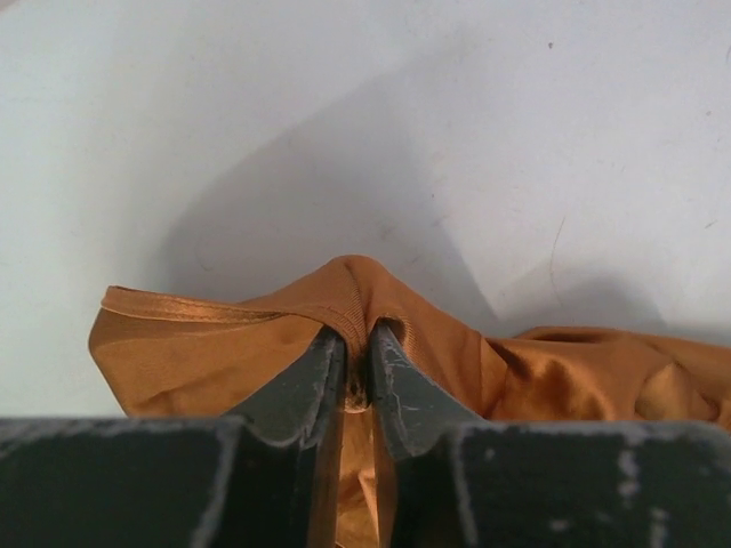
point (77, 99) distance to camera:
0.21 metres
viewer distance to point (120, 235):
0.23 metres
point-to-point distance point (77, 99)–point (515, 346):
0.25 metres
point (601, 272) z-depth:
0.30 metres
